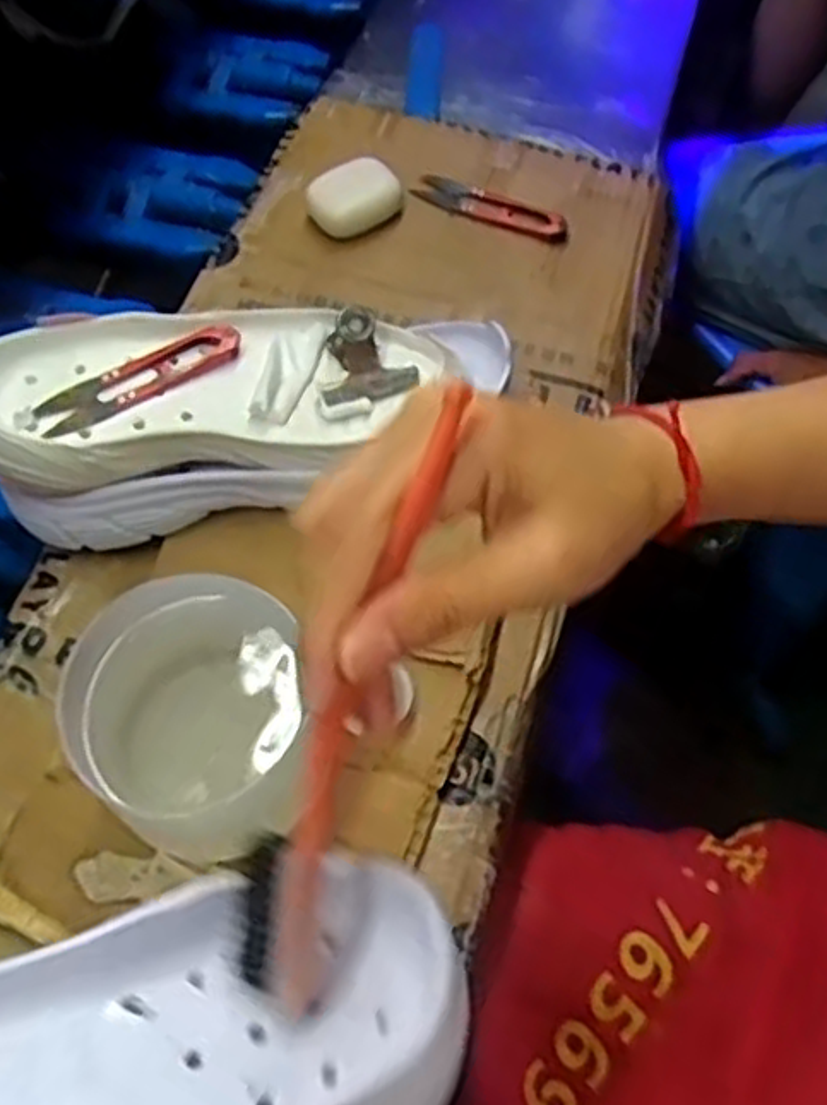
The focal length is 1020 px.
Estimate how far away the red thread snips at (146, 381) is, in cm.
48.9
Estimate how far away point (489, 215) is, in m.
0.651
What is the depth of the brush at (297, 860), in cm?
27.5
